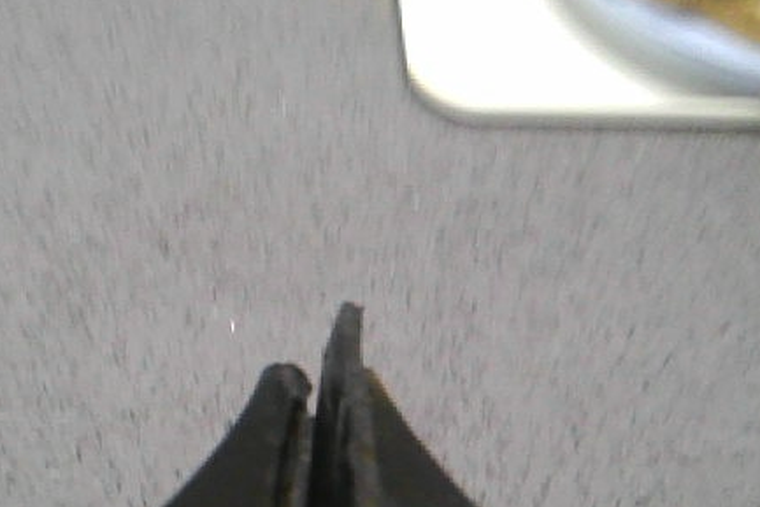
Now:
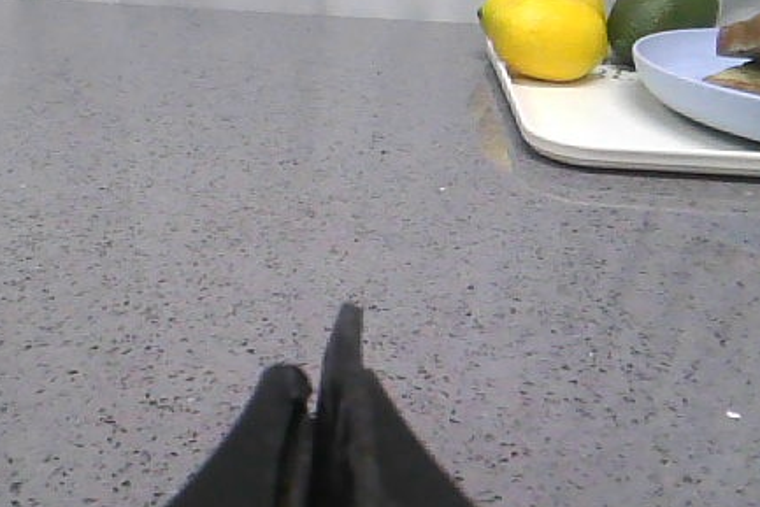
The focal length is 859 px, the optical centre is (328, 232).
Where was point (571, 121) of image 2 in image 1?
[467, 13]
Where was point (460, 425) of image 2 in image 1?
out of view
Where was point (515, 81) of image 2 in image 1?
out of view
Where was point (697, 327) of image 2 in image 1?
[555, 414]
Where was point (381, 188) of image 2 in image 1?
[246, 177]
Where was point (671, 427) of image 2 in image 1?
out of view
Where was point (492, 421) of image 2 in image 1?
out of view
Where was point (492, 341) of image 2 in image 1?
hidden
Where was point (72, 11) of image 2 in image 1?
out of view
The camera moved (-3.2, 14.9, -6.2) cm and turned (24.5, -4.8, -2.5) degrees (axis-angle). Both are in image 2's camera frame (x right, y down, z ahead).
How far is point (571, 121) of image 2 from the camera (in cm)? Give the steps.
Same point in image 1: (467, 13)
Lens distortion: small
With the camera's turn undone = (467, 13) rotated by (-24.5, 4.8, 2.5) degrees = (542, 394)
Parallax in y = 394 - 121 = 273 px
Pixels from centre = 394 - 232 = 162 px
Depth = (focal length * move down - pixels from centre * move ahead) / parallax = (859 * 14.9 - 162 * (-6.2)) / 273 = (12799.1 - (-1004.4)) / 273 = 13803.5 / 273 = 50.6 cm
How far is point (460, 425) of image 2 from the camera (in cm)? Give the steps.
Same point in image 1: out of view, so can't triangulate
Depth ~ 24.5 cm
